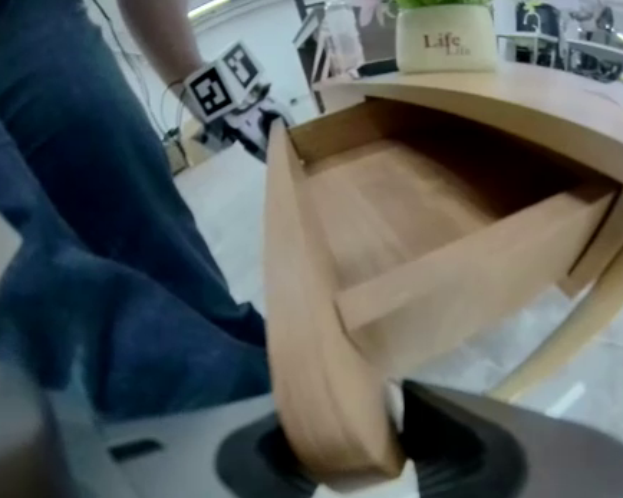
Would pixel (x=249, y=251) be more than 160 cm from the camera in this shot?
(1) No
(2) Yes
(1)
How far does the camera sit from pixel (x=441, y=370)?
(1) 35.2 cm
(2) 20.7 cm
(1)
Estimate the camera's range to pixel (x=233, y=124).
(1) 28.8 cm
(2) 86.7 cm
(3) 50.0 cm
(1)
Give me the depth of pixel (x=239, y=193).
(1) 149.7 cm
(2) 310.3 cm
(1)
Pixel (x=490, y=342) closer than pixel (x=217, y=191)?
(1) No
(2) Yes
(2)
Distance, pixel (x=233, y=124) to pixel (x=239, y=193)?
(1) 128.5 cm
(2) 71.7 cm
(1)
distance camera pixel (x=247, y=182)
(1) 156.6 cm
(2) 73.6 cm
(1)
